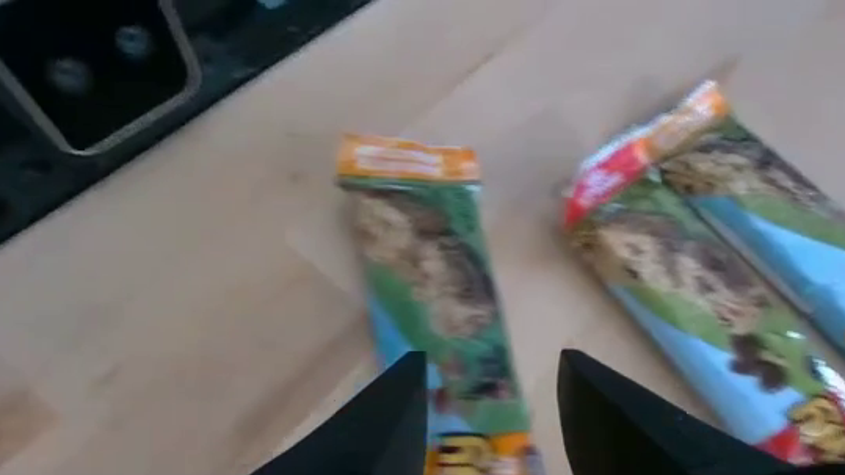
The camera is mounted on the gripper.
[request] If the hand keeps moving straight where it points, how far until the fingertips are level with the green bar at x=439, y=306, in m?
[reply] 0.023
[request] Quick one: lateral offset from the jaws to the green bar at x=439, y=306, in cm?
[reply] left by 1.2
